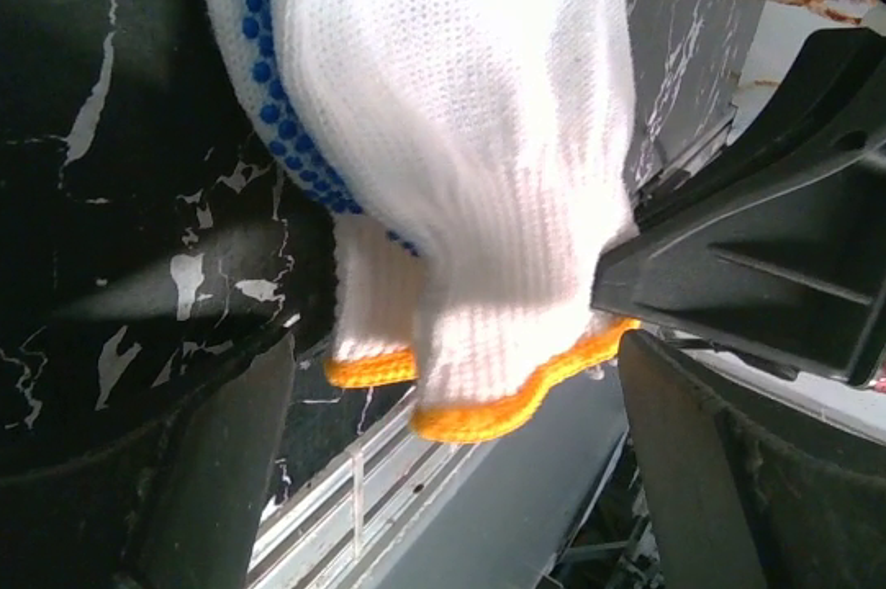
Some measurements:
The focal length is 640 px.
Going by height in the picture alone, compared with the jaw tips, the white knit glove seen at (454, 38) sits higher.
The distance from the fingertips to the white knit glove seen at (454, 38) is 7 centimeters.
